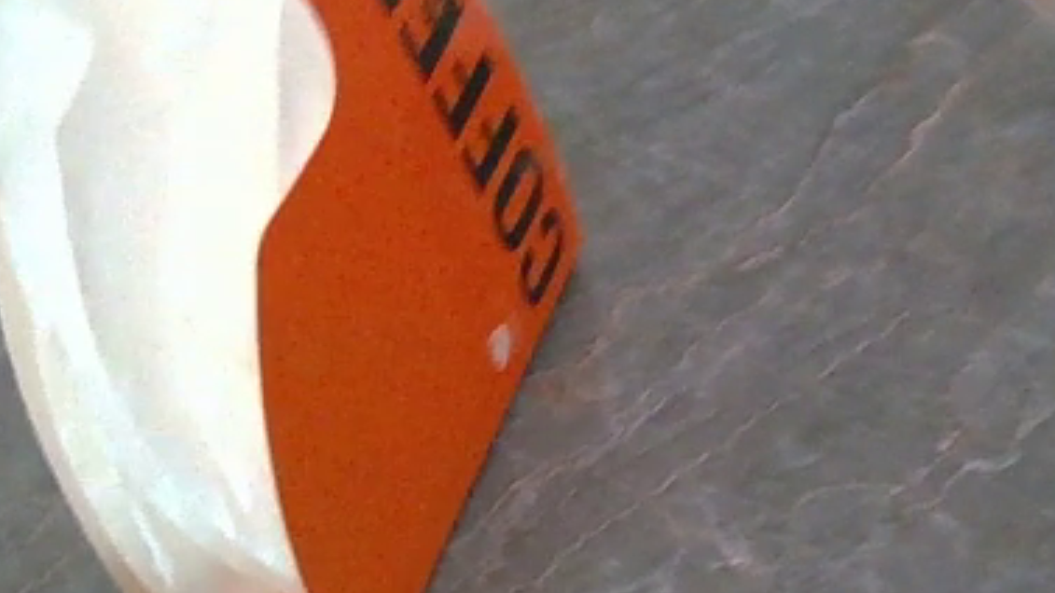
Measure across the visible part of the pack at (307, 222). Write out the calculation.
Real size ≈ 12.1 cm
Edges: (4, 337), (546, 132)
Apparent size = √((546 − 4)² + (337 − 132)²) = 579 px
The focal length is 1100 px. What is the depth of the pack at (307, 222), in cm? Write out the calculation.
Depth = focal length × real size ÷ apparent size = 1100 × 12.1 ÷ 579 = 23.0 cm
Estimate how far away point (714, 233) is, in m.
0.296
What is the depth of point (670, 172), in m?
0.314
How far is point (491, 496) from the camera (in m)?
0.253
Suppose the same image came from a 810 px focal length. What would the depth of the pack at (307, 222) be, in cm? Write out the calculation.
Depth = focal length × real size ÷ apparent size = 810 × 12.1 ÷ 579 = 16.9 cm
